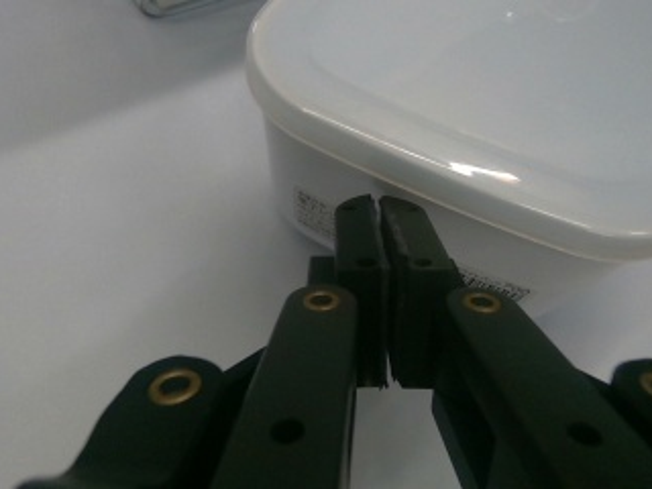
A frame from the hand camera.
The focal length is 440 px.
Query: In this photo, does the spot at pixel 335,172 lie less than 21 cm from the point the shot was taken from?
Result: yes
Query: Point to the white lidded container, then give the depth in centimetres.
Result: 483,153, 9.2 cm
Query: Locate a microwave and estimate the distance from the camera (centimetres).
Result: I can't tell, because I don't see any microwave.
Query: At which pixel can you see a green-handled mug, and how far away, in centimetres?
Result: I can't answer that: there isn't a green-handled mug in the photo.
